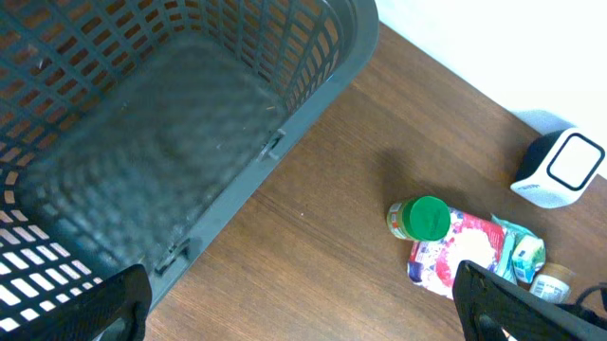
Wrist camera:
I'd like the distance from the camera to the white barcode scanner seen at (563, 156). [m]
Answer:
Depth: 0.515 m.
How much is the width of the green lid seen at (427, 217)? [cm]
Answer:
7.1 cm
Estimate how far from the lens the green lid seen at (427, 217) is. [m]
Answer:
Looks like 0.449 m.
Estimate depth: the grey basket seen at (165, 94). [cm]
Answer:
The camera is 46.8 cm from the grey basket seen at (165, 94).
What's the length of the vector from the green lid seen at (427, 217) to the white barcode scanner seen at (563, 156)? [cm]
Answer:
My estimate is 28.3 cm.
